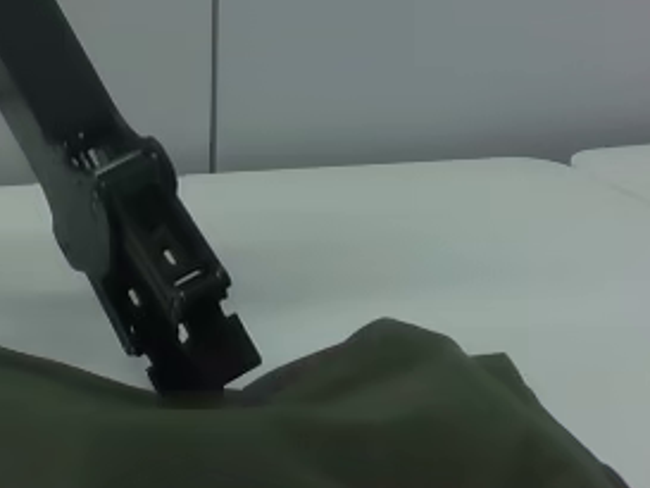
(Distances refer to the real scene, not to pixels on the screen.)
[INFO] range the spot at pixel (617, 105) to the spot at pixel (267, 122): 0.232 metres
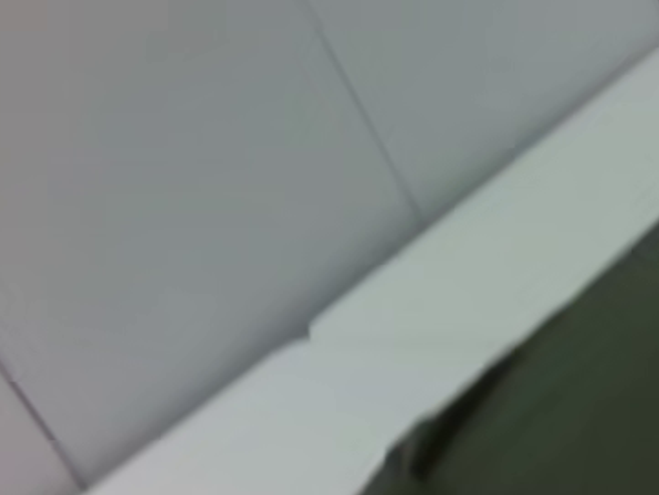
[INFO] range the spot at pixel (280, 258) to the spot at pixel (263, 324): 0.059 metres
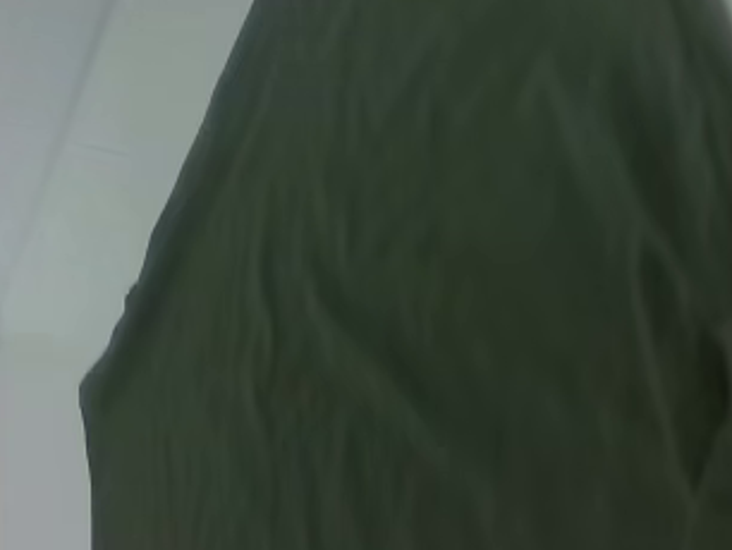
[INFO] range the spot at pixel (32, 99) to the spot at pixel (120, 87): 0.165 metres
